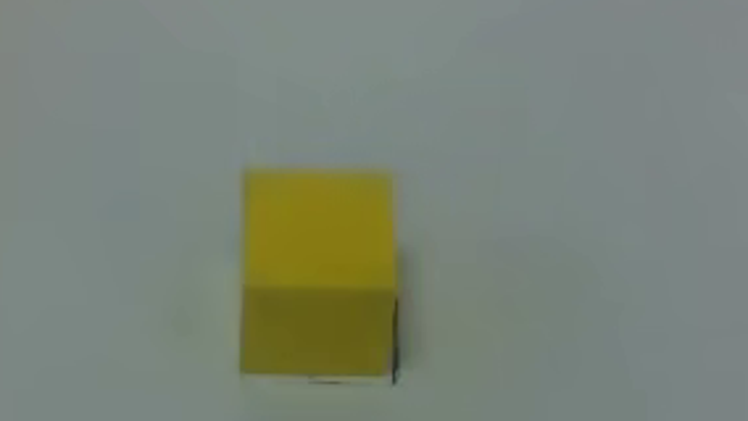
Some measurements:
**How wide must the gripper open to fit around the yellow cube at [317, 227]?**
4.0 cm.

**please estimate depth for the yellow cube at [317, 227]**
42.2 cm.

